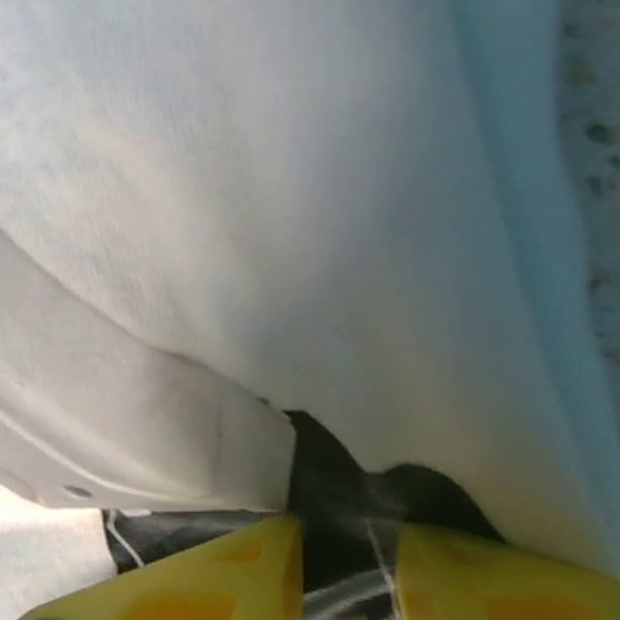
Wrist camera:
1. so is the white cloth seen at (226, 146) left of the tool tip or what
Yes.
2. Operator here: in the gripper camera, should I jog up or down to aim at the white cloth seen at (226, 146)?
Direction: up.
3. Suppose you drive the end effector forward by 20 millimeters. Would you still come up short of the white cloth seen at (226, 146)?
No.
